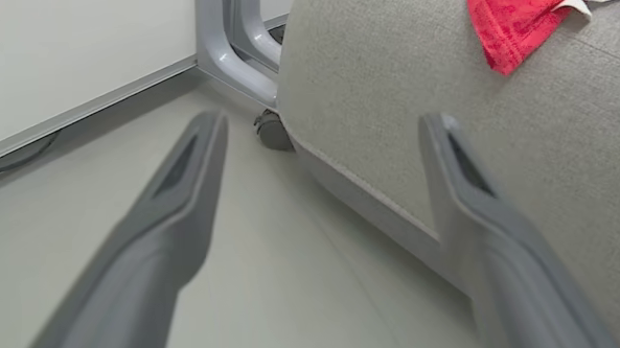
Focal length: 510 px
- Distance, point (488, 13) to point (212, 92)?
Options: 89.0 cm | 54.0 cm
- 54.0 cm
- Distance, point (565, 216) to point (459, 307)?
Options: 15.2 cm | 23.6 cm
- 23.6 cm
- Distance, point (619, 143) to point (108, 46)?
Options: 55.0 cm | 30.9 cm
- 55.0 cm
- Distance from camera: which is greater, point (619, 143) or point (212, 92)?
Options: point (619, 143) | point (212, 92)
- point (212, 92)
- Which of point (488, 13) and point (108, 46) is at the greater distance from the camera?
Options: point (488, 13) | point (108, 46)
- point (108, 46)
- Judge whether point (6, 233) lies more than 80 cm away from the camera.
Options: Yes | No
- No
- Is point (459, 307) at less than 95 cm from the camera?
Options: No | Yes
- Yes
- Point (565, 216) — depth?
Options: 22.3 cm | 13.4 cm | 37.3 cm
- 37.3 cm
